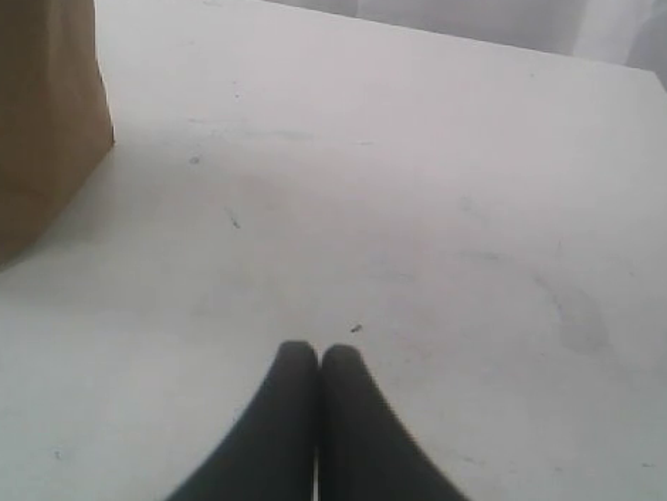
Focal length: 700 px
Is the surface at (426, 12) more in the foreground than the surface at (202, 232)?
(1) Yes
(2) No
2
What's the camera's distance to the surface at (361, 58)?
(1) 60.5 cm
(2) 114.8 cm
1
Work out whether the surface at (505, 268) or the surface at (43, 422) is the more distant one.
(1) the surface at (505, 268)
(2) the surface at (43, 422)
1
Tell me the distance between the camera and the surface at (65, 148).
(1) 108.9 cm
(2) 62.4 cm
(3) 35.7 cm
(4) 190.1 cm
3
How far would I have to move to get from the surface at (361, 58) to the surface at (505, 268) in a straight line?
(1) 28.2 cm
(2) 58.4 cm
1
How much is the distance from the surface at (426, 12) to the surface at (65, 148)?
(1) 89.5 cm
(2) 12.2 cm
(3) 23.6 cm
(4) 46.0 cm
4
I need to know if the surface at (557, 219) is closer than 80 cm to the camera.
(1) Yes
(2) No
1
